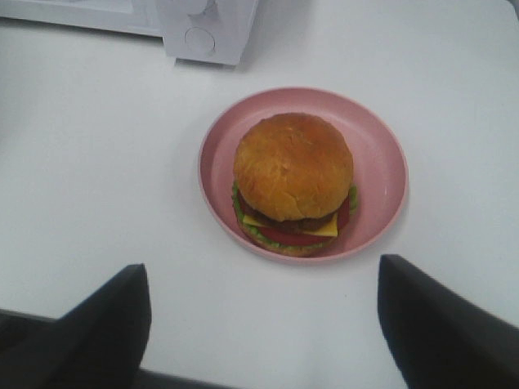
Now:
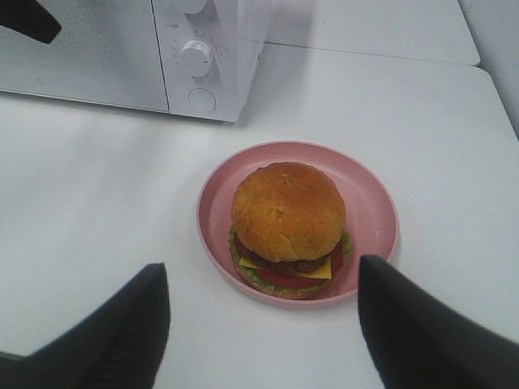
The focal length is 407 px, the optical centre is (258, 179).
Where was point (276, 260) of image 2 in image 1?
[281, 219]
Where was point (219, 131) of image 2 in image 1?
[219, 75]
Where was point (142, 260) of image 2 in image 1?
[143, 215]
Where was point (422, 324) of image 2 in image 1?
on the gripper
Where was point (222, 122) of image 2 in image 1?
[222, 66]
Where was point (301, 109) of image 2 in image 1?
[307, 49]
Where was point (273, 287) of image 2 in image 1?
[277, 244]
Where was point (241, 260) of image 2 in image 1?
[244, 217]
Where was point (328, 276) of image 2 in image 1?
[334, 233]
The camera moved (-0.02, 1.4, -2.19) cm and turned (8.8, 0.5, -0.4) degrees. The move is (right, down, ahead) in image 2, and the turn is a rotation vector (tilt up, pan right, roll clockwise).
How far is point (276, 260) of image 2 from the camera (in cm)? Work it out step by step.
Match in image 1: (281, 219)
Lens distortion: small
Without the rotation = (281, 219) rotated by (-8.8, -0.5, 0.4) degrees = (278, 284)
Shift in y = 284 - 260 = 24 px
Pixels from centre = 284 - 179 = 105 px
Depth = (focal length · move down - pixels from centre · move ahead) / shift = (407 · 1.4 - 105 · (-2.19)) / 24 = (569.8 - (-229.95)) / 24 = 799.75 / 24 = 33.3 cm
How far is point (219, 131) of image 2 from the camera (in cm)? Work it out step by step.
Match in image 1: (219, 75)
Lens distortion: small
Without the rotation = (219, 75) rotated by (-8.8, -0.5, 0.4) degrees = (217, 139)
Shift in y = 139 - 131 = 8 px, too small to triangulate
Depth by eye ≈ 54.6 cm
